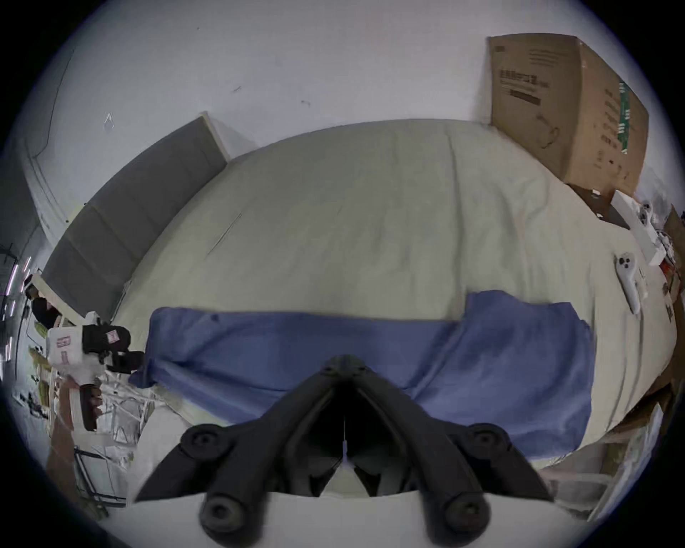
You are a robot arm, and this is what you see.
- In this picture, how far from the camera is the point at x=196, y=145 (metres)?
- ~0.746 m
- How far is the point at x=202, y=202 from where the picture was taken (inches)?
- ~25.1 in
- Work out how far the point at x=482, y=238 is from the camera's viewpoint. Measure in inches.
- ~10.1 in
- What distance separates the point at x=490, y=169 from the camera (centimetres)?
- ~37.1 cm
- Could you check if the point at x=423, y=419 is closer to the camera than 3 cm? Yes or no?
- no
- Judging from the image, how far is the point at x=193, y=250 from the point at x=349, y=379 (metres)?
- ~0.518 m
